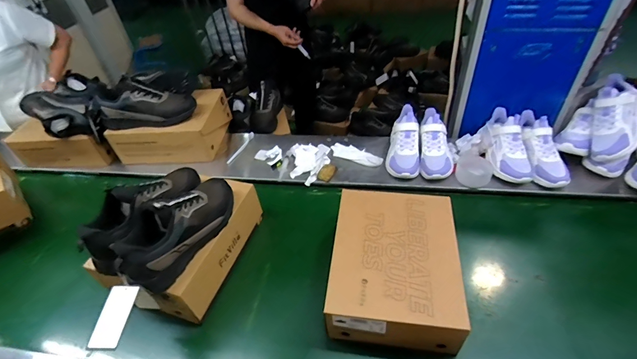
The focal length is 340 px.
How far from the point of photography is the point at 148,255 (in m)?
0.625

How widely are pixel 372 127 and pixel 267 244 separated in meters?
1.358

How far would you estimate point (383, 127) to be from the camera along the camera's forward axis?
2035mm

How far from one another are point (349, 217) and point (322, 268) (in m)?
0.129

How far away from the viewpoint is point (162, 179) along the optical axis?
79.6cm

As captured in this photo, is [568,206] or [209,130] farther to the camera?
[209,130]

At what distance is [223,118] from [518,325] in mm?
1052

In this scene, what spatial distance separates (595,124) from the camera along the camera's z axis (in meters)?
0.876

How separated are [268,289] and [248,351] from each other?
13.3 centimetres

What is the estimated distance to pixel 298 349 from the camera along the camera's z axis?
0.694 meters

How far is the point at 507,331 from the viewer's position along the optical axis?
718 millimetres

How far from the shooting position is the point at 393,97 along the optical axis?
2.170m

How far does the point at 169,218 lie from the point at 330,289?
13.46 inches

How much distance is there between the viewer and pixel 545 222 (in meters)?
0.894

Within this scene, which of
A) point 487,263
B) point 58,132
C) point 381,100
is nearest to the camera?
point 487,263

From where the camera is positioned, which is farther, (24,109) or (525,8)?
(24,109)

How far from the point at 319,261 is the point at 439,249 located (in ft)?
0.864

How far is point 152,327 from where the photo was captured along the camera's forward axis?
2.336ft

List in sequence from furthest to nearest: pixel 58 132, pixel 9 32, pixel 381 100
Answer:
1. pixel 381 100
2. pixel 9 32
3. pixel 58 132

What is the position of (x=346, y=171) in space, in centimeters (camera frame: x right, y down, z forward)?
(8.5, -2.3, 103.7)

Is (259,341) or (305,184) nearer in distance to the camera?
(259,341)

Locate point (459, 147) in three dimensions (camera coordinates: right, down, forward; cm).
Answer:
(42.0, -9.6, 100.4)

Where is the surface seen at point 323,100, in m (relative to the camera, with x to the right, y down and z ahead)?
(0.034, -0.505, 2.161)
